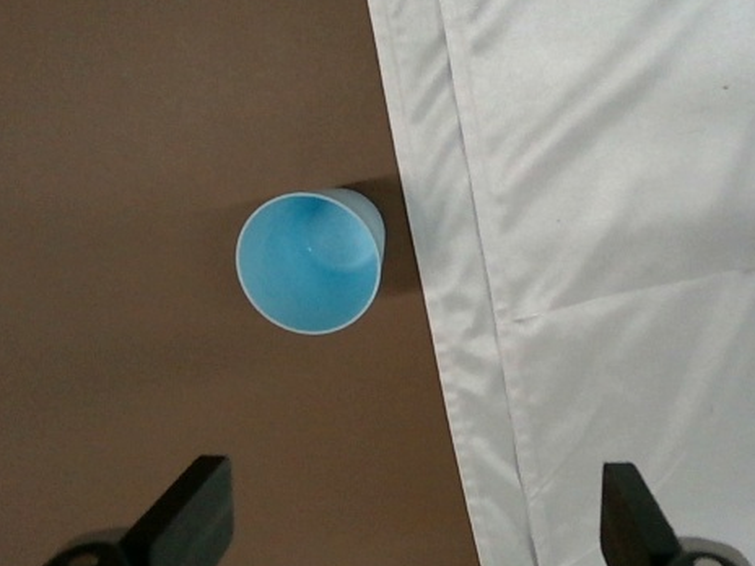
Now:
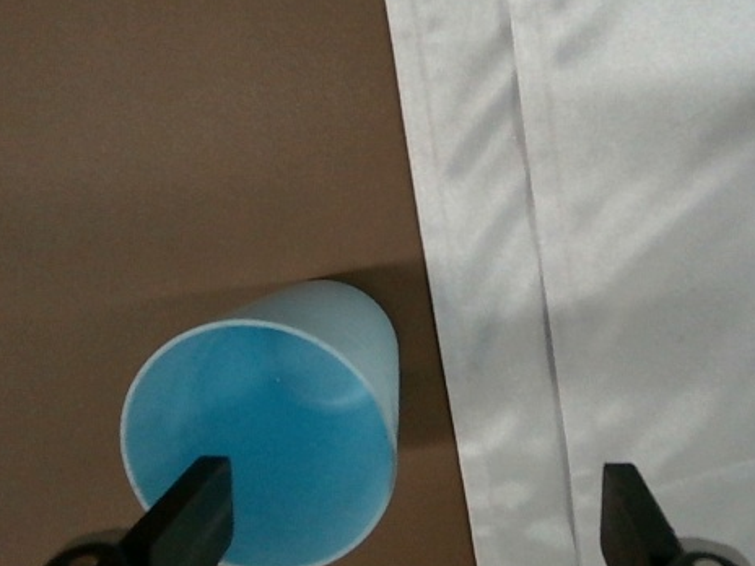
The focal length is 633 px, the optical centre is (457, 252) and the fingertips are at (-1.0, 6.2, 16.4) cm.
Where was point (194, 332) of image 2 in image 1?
[275, 201]
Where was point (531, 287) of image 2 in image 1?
[464, 189]
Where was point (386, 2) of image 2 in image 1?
[371, 18]
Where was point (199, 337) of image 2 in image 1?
[273, 211]
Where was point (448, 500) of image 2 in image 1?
[419, 327]
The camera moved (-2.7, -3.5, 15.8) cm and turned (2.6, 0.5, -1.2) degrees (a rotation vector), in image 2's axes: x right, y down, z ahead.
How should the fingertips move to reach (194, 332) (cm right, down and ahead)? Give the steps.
In image 1: (275, 201)
Lens distortion: small
Corrected for the turn = (275, 201) rotated by (-2.6, -0.5, 1.2) degrees = (270, 226)
Parallax in y = 226 - 332 = -106 px
Pixels from centre = 226 - 252 = -26 px
Depth = (focal length · move down - pixels from centre · move ahead) / parallax = (633 · (-3.5) - (-26) · 15.8) / (-106) = (-2215.5 - (-410.8)) / (-106) = -1804.7 / (-106) = 17.0 cm
Right of the camera = (x - centre x) · depth / focal length = (194 - 457) · 17.0 / 633 = -7.1 cm
Down from the camera = (y - centre y) · depth / focal length = (332 - 252) · 17.0 / 633 = 2.1 cm
Offset = (right, down, depth) - fingertips = (-7.1, 2.1, 17.0) - (-1.0, 6.2, 16.4) = (-6.1, -4.1, 0.6) cm
If I closed now, would that point be between the fingertips? no
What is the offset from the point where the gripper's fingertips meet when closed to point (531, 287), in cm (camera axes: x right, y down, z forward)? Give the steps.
In image 1: (464, 189)
Lens distortion: small
Corrected for the turn = (464, 189) rotated by (-2.6, -0.5, 1.2) degrees = (459, 218)
Parallax in x = 459 - 531 = -72 px
Pixels from centre = 459 - 457 = 2 px
Depth = (focal length · move right - pixels from centre · move ahead) / parallax = (633 · (-2.7) - 2 · 15.8) / (-72) = (-1709.1 - 31.6) / (-72) = -1740.7 / (-72) = 24.2 cm
Right of the camera = (x - centre x) · depth / focal length = (531 - 457) · 24.2 / 633 = 2.8 cm
Down from the camera = (y - centre y) · depth / focal length = (287 - 252) · 24.2 / 633 = 1.3 cm
Offset = (right, down, depth) - fingertips = (2.8, 1.3, 24.2) - (-1.0, 6.2, 16.4) = (3.8, -4.9, 7.8) cm
If I closed now, would that point be between the fingertips? no
